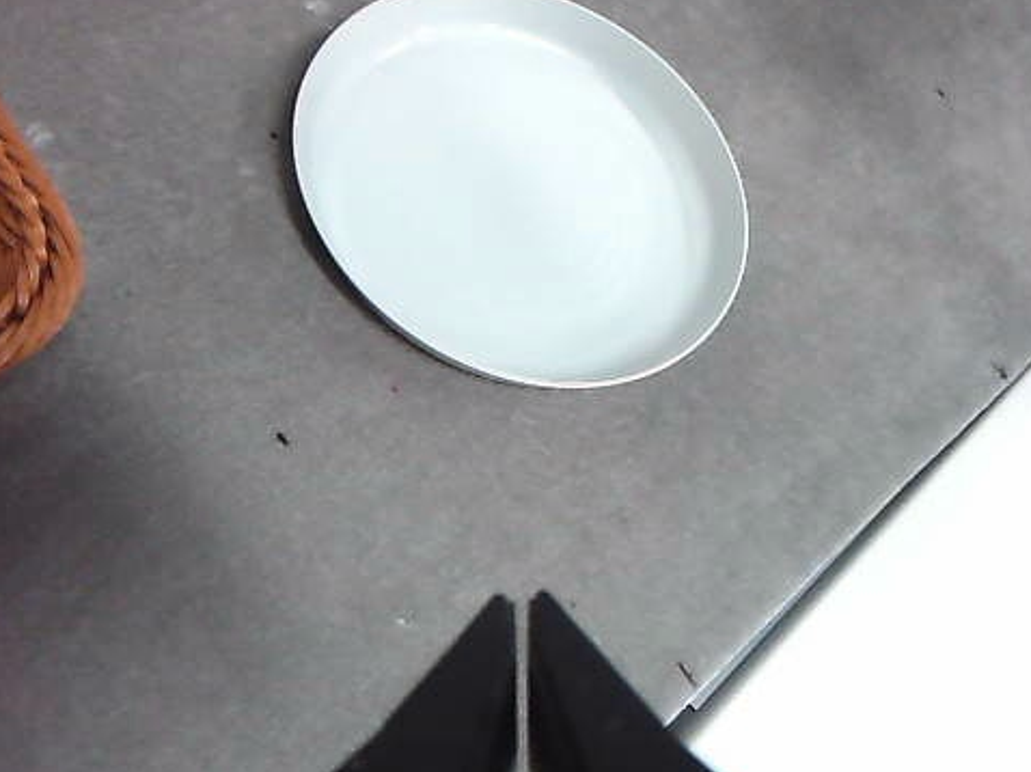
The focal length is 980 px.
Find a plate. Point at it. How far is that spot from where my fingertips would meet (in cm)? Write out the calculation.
Where the fingertips would meet: pixel (530, 622), depth ≈ 12.3 cm
Plate: pixel (520, 182), depth ≈ 39.9 cm
Ahead = object depth - fingertip depth = 39.9 - 12.3 = 27.6 cm
Right of the fingertips ≈ -0.2 cm
Down from the fingertips ≈ -11.3 cm
Straight-line distance = √(ahead² + right² + down²) = √(27.6² + (-0.2)² + (-11.3)²) = 29.8 cm
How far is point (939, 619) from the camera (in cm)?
38.9
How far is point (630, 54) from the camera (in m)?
0.431
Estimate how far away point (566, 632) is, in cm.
10.9
